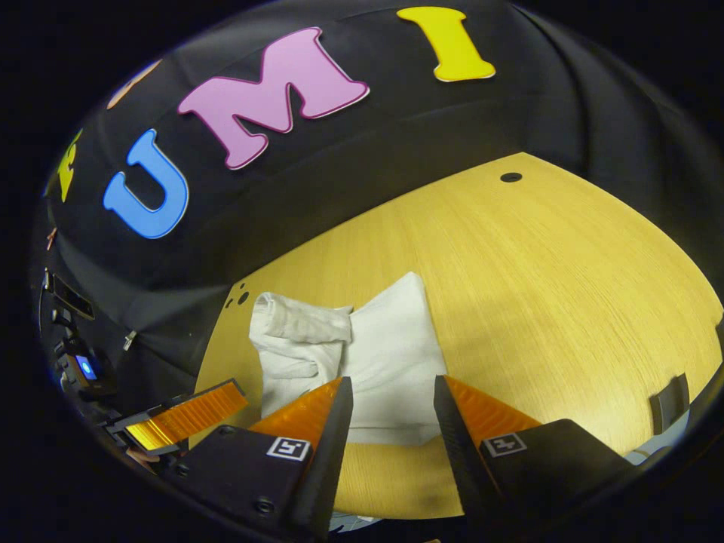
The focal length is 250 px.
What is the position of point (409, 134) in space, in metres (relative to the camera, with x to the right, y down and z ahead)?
(0.105, -0.376, 0.490)

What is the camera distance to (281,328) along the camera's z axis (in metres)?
0.250

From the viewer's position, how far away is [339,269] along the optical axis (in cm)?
54.5

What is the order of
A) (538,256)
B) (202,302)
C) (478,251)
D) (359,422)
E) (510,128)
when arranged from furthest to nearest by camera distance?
(202,302), (510,128), (478,251), (538,256), (359,422)

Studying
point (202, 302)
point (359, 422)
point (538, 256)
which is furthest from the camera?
point (202, 302)

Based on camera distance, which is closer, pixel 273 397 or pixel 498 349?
pixel 498 349

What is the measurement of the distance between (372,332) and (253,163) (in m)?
0.509

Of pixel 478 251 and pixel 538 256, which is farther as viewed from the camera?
pixel 478 251

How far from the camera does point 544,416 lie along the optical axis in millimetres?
150

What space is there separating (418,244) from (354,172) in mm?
276

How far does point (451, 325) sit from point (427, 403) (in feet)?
0.413

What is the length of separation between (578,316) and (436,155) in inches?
21.24

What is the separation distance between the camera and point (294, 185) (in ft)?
1.859

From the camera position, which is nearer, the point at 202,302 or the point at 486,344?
the point at 486,344

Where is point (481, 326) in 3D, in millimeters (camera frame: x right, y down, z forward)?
(152, 81, 275)

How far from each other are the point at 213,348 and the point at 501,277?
2.577ft

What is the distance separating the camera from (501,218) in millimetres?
405

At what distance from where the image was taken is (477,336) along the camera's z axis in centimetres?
26.8

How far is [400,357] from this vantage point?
0.283m

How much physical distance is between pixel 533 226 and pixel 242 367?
2.278 ft

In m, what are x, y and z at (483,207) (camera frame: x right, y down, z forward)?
(0.257, -0.157, 0.455)

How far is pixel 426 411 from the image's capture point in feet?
0.694

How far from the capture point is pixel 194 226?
0.589m
